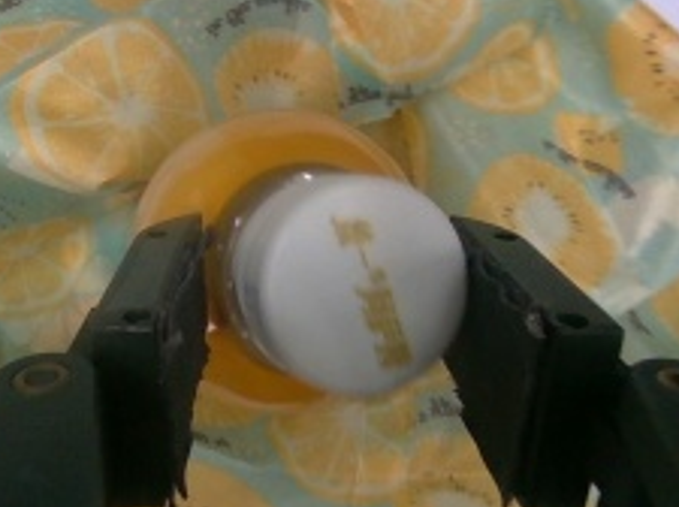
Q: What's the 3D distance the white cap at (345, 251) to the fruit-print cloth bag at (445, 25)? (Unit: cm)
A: 13.2 centimeters
